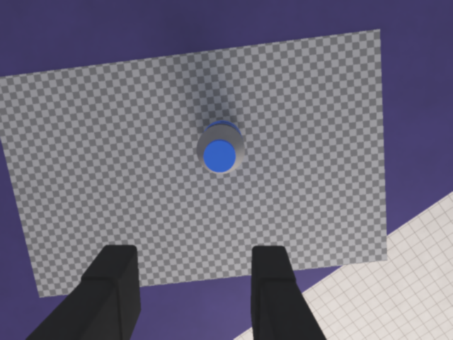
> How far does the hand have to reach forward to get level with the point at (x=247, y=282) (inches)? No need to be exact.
~14 inches
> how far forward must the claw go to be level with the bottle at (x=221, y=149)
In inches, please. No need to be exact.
~9 inches
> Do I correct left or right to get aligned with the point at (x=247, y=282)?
right
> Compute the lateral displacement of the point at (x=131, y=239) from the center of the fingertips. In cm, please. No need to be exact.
13 centimeters left
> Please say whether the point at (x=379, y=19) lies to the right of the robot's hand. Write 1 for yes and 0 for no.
1
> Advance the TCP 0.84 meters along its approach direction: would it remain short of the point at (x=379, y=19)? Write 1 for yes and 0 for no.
0
